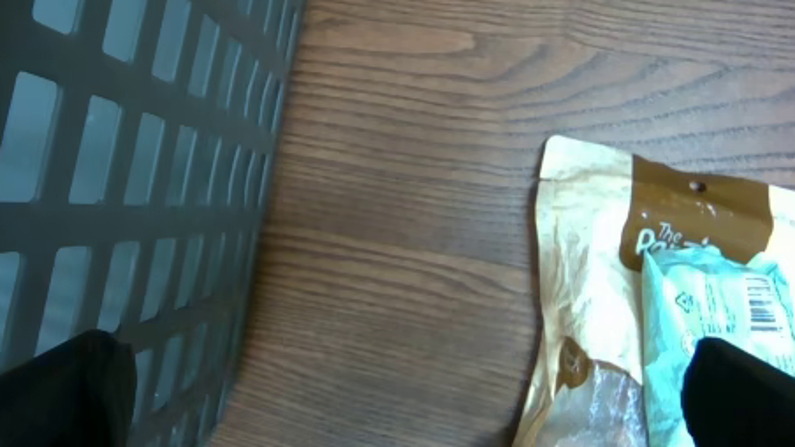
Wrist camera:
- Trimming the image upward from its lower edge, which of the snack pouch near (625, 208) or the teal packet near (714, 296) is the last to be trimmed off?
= the snack pouch
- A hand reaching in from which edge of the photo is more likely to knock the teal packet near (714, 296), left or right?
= right
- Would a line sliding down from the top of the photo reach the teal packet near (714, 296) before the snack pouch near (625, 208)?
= no
